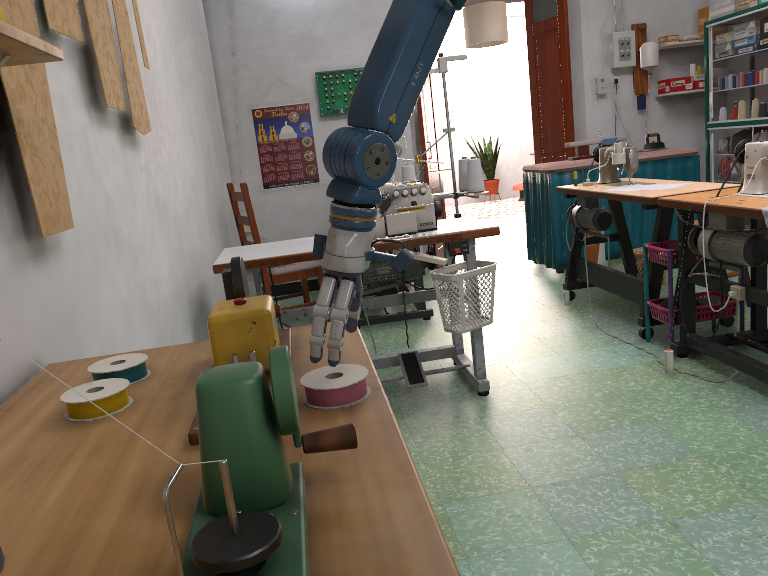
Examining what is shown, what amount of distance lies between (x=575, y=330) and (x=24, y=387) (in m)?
3.178

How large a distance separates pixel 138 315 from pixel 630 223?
428.0cm

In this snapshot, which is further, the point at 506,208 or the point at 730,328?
the point at 506,208

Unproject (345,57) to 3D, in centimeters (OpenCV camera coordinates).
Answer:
(-31.5, -188.5, 537.7)

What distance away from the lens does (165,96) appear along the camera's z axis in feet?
9.406

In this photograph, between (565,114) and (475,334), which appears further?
(565,114)

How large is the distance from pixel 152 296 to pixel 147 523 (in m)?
1.597

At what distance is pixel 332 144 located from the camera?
0.798 meters

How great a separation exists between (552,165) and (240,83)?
2576 mm

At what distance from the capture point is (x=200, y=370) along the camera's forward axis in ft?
3.396

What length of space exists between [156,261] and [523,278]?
3.539 meters

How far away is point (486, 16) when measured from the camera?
6.700m

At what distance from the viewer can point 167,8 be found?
3291mm

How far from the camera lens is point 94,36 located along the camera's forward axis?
1677mm

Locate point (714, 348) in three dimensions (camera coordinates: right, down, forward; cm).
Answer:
(146.4, 26.8, 291.2)

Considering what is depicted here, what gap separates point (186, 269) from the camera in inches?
109.11

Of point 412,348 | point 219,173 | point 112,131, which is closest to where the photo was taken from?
point 112,131

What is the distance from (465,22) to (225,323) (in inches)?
262.96

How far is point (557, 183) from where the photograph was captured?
506.4 cm

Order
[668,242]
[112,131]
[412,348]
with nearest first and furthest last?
1. [112,131]
2. [668,242]
3. [412,348]

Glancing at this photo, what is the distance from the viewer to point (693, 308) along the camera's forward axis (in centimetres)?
310.2

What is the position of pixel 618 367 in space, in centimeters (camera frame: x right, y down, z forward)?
(111.4, 37.8, 312.3)

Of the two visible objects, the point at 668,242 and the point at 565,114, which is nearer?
the point at 668,242
